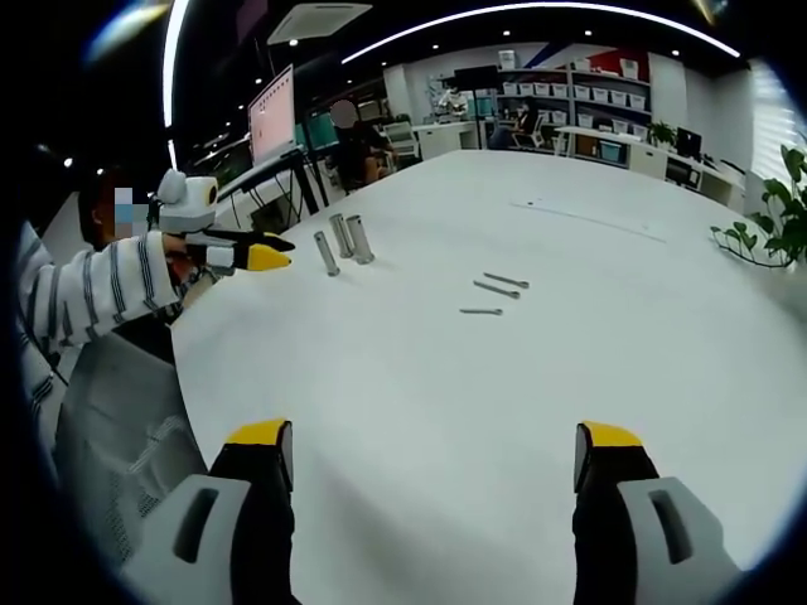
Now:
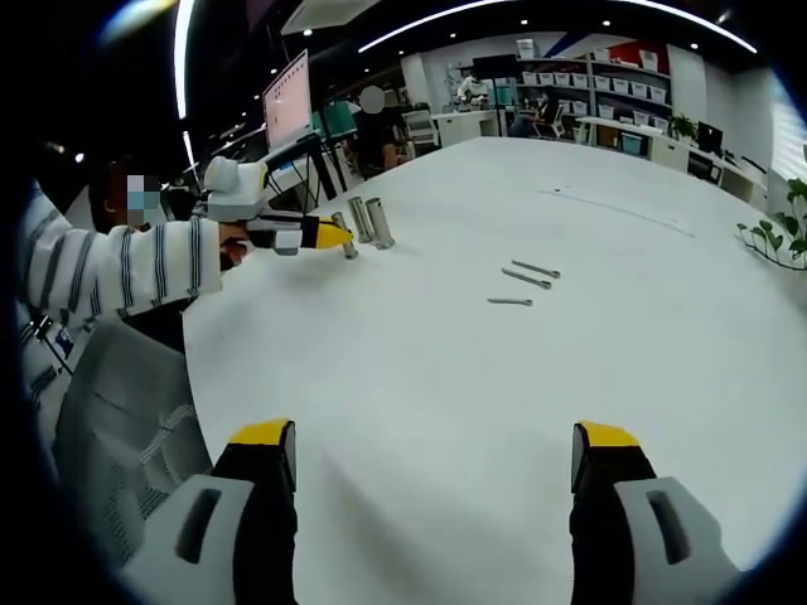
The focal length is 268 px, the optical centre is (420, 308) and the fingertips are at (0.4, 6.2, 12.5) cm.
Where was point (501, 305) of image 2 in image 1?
[473, 315]
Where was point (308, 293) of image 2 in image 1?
[291, 307]
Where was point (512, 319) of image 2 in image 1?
[486, 329]
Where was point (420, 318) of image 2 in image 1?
[398, 329]
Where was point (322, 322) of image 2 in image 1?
[306, 334]
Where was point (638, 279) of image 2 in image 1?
[609, 286]
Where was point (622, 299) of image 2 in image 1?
[591, 305]
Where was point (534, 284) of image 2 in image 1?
[503, 294]
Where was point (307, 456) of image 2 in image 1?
[302, 460]
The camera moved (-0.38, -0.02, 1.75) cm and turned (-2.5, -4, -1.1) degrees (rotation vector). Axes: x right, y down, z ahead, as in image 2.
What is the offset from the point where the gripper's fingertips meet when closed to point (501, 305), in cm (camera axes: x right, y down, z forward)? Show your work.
Same point in image 1: (473, 315)
Lens distortion: small
Corrected for the turn = (473, 315) rotated by (2.5, 4, 1.1) degrees = (493, 305)
Disparity in x = 493 - 501 = -8 px, too small to triangulate
Depth ≈ 22.6 cm
Right of the camera ≈ 7.1 cm
Down from the camera ≈ -0.3 cm
Offset = (right, down, depth) - fingertips = (7.1, -0.3, 22.6) - (0.4, 6.2, 12.5) = (6.7, -6.5, 10.1) cm
Between the fingers? no
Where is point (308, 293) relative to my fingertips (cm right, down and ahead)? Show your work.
Same point in image 1: (291, 307)
Lens distortion: small
Corrected for the turn = (291, 307) rotated by (2.5, 4, 1.1) degrees = (313, 293)
Disparity in x = 313 - 308 = 5 px, too small to triangulate
Depth ≈ 30.6 cm
Right of the camera ≈ -13.6 cm
Down from the camera ≈ -1.9 cm
Offset = (right, down, depth) - fingertips = (-13.6, -1.9, 30.6) - (0.4, 6.2, 12.5) = (-14.0, -8.1, 18.1) cm
Between the fingers? no
